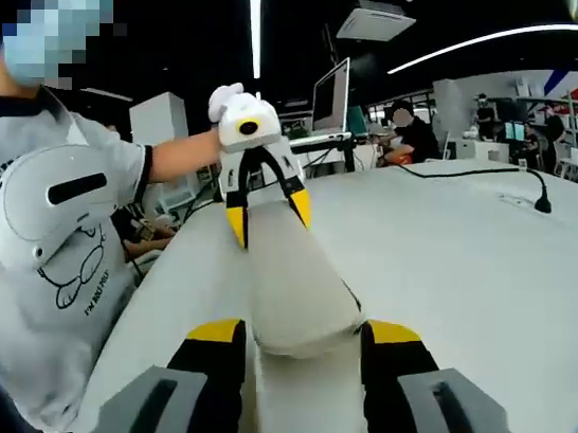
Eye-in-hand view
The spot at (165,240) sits 0.763 m from the camera.
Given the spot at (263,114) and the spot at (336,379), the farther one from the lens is the spot at (263,114).
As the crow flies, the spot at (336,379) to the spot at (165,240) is 0.835 m.
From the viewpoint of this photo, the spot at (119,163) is 0.310 m away.
